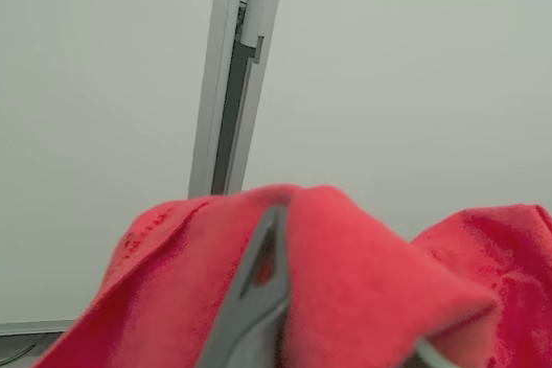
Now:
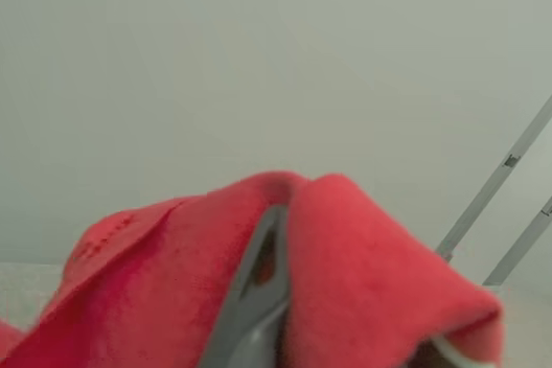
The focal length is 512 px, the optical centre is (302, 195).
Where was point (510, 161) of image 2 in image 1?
out of view
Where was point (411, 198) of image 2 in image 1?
out of view
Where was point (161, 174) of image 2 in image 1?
[420, 198]
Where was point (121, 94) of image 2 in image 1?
[388, 140]
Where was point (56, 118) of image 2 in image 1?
[346, 165]
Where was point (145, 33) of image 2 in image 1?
[401, 92]
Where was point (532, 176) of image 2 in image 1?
out of view
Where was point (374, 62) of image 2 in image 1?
out of view
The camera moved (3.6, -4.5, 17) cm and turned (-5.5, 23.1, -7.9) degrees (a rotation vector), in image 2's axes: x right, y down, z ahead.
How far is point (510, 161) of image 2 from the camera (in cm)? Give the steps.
In image 1: out of view, so can't triangulate
Depth ~ 110.8 cm
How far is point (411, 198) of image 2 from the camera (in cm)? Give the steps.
In image 1: out of view, so can't triangulate
Depth ~ 99.7 cm
